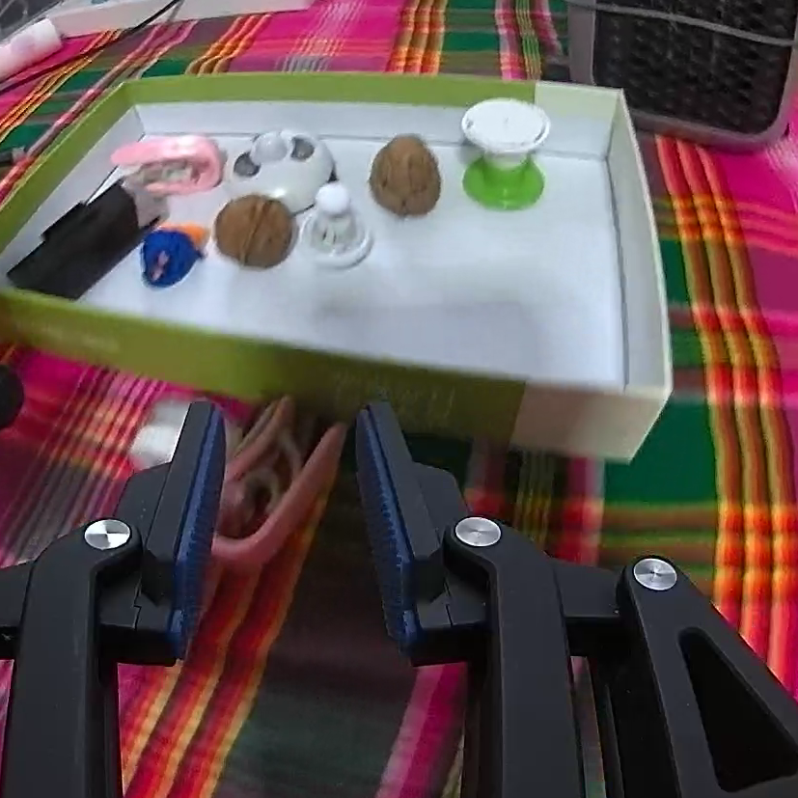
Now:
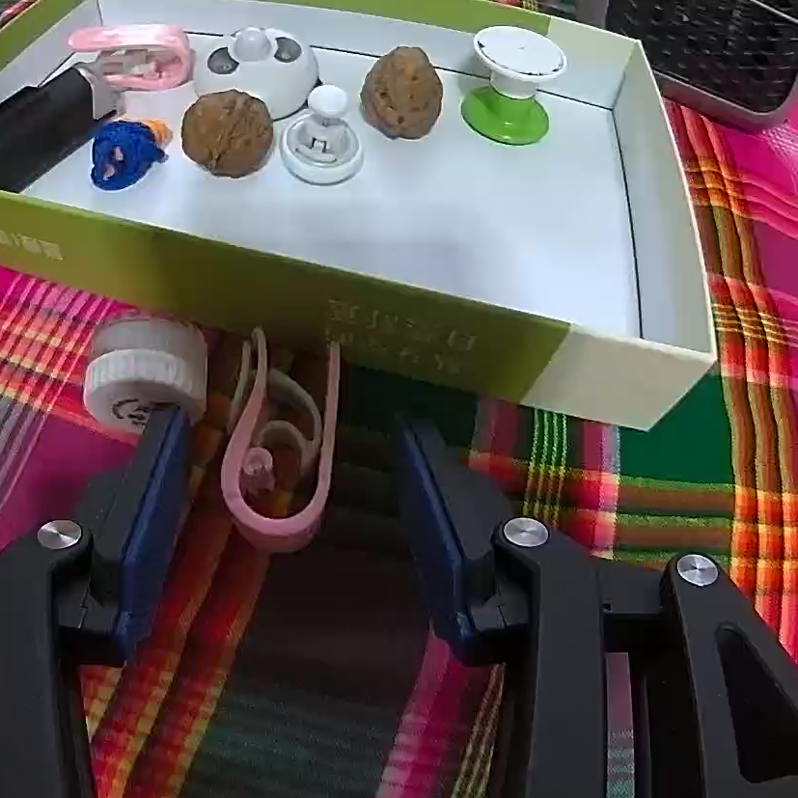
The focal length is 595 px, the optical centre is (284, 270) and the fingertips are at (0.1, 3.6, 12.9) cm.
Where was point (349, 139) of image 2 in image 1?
[357, 227]
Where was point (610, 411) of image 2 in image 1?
[590, 446]
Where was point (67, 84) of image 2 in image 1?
[113, 199]
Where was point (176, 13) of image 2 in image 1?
[205, 120]
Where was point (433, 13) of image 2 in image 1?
[431, 94]
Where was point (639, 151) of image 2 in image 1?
[623, 200]
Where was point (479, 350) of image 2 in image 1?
[460, 407]
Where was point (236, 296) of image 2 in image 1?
[268, 374]
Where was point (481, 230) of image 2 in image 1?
[481, 294]
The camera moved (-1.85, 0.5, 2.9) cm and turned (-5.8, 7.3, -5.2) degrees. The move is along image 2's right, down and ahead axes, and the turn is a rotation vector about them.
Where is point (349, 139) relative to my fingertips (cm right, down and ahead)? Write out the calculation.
In image 1: (357, 227)
Lens distortion: small
Corrected for the turn = (357, 227) rotated by (5.8, -7.3, 5.2) degrees = (288, 170)
Disparity in x = 288 - 349 = -61 px
Pixels from centre = 288 - 284 = 4 px
Depth = (focal length × move right - pixels from centre × move ahead) / disparity = (595 × (-1.85) - 4 × 2.9) / (-61) = (-1100.75 - 11.6) / (-61) = -1112.35 / (-61) = 18.2 cm
Right of the camera = (x - centre x) × depth / focal length = (349 - 284) × 18.2 / 595 = 2.0 cm
Down from the camera = (y - centre y) × depth / focal length = (139 - 270) × 18.2 / 595 = -4.0 cm
Offset = (right, down, depth) - fingertips = (2.0, -4.0, 18.2) - (0.1, 3.6, 12.9) = (1.9, -7.6, 5.3) cm
Between the fingers? no
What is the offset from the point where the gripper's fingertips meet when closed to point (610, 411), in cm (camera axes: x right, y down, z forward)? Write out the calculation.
In image 1: (590, 446)
Lens distortion: large, but it has little effect on this depth
Corrected for the turn = (590, 446) rotated by (5.8, -7.3, 5.2) degrees = (480, 396)
Disparity in x = 480 - 610 = -130 px
Pixels from centre = 480 - 284 = 196 px
Depth = (focal length × move right - pixels from centre × move ahead) / disparity = (595 × (-1.85) - 196 × 2.9) / (-130) = (-1100.75 - 568.4) / (-130) = -1669.15 / (-130) = 12.8 cm
Right of the camera ≈ 8.0 cm
Down from the camera ≈ 3.5 cm
Offset = (right, down, depth) - fingertips = (8.0, 3.5, 12.8) - (0.1, 3.6, 12.9) = (7.9, -0.1, -0.1) cm
Between the fingers? no
